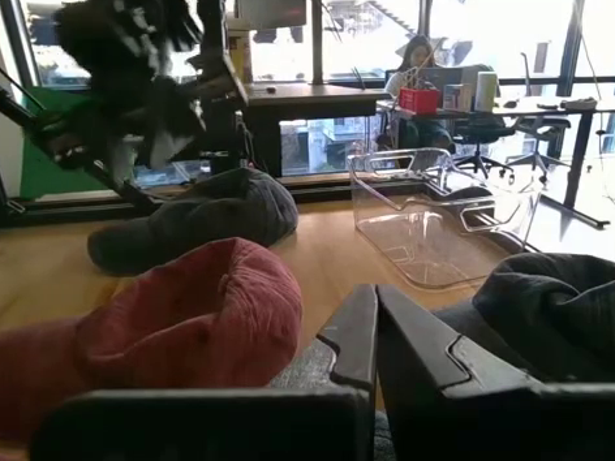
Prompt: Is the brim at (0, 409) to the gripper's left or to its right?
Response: left

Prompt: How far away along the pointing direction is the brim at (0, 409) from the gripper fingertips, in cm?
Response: 11.1 cm

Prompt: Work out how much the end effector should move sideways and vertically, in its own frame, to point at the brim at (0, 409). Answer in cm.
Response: left 22.4 cm / down 14.4 cm

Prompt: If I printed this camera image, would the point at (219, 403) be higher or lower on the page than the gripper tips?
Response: lower

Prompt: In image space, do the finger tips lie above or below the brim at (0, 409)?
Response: above

